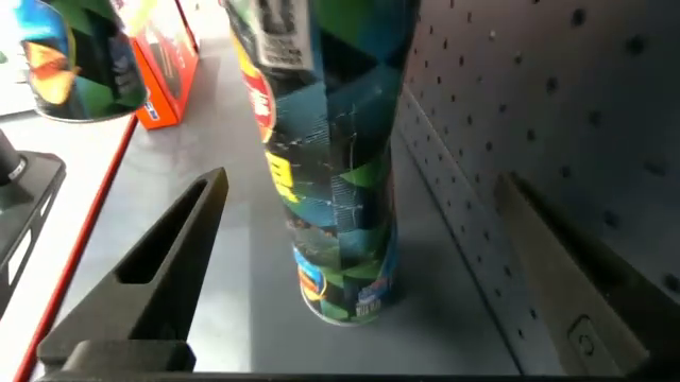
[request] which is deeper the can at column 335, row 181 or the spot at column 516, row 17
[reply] the spot at column 516, row 17
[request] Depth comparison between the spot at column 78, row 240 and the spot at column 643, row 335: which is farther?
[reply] the spot at column 78, row 240
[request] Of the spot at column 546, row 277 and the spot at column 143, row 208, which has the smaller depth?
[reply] the spot at column 546, row 277
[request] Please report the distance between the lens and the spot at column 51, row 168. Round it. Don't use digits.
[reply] fifty-three centimetres
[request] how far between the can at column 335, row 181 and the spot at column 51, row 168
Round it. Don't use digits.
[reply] sixty centimetres
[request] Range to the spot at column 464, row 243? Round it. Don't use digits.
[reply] twenty-seven centimetres
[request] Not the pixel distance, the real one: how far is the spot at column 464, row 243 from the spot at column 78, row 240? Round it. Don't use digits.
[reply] thirty-two centimetres
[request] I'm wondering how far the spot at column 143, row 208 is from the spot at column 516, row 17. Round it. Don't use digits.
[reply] thirty-two centimetres
